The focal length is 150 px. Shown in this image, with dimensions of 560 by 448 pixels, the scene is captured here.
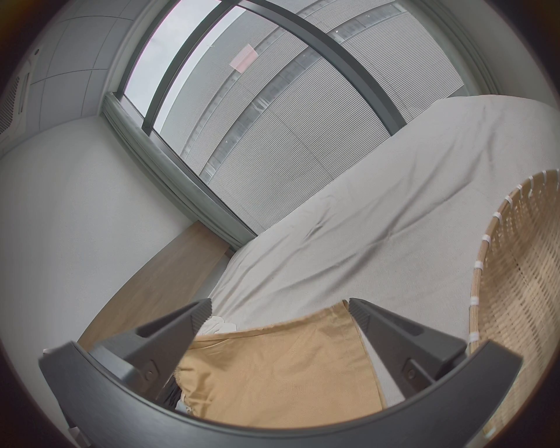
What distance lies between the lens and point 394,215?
298 millimetres

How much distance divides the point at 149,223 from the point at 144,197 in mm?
288

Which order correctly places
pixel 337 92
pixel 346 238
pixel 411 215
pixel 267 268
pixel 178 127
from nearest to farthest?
pixel 411 215, pixel 346 238, pixel 267 268, pixel 337 92, pixel 178 127

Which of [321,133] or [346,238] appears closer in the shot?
[346,238]

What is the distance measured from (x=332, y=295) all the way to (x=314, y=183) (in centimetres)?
90.5

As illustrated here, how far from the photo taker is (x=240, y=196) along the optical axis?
49.00 inches

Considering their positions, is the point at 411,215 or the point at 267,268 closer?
the point at 411,215

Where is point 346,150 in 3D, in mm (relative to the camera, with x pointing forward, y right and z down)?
(903, 445, -496)

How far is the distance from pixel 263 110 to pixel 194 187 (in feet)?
2.626

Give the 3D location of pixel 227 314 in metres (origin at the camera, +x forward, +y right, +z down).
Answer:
(0.547, -0.212, 0.368)

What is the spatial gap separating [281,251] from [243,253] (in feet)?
1.960

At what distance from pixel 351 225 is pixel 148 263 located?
1197 millimetres

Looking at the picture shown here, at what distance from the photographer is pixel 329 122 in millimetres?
846

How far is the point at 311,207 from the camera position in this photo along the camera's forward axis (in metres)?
0.812

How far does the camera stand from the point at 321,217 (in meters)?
0.617

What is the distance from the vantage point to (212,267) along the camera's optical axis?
3.758 ft

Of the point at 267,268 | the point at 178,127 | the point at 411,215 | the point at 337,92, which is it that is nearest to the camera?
the point at 411,215

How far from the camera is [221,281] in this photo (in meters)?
1.002

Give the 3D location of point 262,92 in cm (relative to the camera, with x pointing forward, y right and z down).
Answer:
(82.6, -11.7, -89.6)

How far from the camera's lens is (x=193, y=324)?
0.069 metres

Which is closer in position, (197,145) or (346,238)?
(346,238)

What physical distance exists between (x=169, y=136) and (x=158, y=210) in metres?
0.715

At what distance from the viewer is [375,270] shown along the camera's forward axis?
24.6cm
